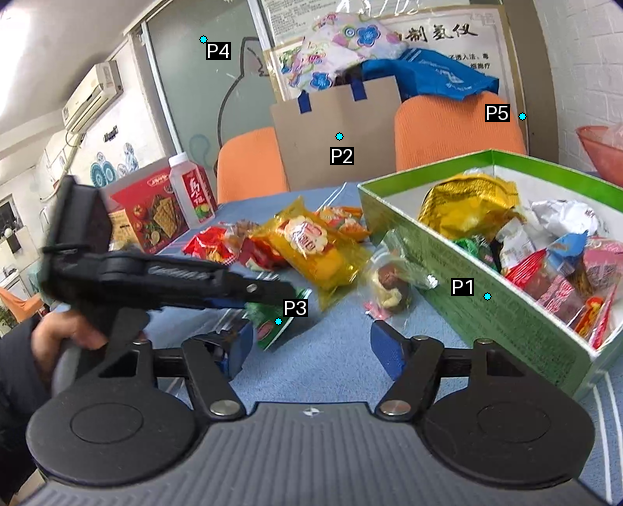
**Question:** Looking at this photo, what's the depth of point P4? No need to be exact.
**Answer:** ~1.01 metres.

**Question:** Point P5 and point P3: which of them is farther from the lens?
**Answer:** Point P5.

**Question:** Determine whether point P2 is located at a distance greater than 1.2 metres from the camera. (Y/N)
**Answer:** N.

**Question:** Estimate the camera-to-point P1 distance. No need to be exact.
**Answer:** ~0.13 metres.

